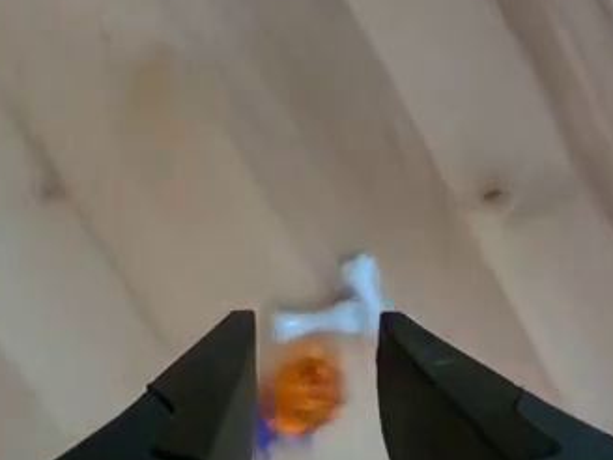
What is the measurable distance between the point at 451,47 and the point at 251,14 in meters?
0.051

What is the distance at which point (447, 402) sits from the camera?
0.075 metres

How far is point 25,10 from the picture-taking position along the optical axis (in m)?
0.148

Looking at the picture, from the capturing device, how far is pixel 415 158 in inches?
6.39

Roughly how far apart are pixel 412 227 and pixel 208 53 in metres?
0.071

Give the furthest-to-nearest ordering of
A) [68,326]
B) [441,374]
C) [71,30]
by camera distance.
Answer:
[68,326] > [71,30] > [441,374]

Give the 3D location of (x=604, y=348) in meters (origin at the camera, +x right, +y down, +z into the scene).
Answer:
(0.086, 0.034, 0.179)

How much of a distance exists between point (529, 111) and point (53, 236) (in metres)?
0.131

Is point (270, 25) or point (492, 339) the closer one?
point (270, 25)

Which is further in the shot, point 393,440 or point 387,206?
point 387,206

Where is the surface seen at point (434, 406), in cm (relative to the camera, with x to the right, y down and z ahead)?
(1.6, 2.3, 7.9)

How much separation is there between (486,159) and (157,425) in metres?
0.124

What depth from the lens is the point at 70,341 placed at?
0.563ft

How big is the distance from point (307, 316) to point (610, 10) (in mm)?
109

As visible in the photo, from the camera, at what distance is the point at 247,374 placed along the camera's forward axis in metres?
0.081

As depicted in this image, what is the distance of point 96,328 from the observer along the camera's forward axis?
171 mm

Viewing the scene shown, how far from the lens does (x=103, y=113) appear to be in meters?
0.156

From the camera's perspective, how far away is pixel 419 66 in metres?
0.156

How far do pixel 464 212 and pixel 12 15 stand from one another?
0.128 meters

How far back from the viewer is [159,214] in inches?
6.43

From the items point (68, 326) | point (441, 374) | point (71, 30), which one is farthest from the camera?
point (68, 326)

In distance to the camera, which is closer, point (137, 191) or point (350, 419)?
point (137, 191)

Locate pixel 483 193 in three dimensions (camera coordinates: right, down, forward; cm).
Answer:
(4.7, -1.0, 16.6)
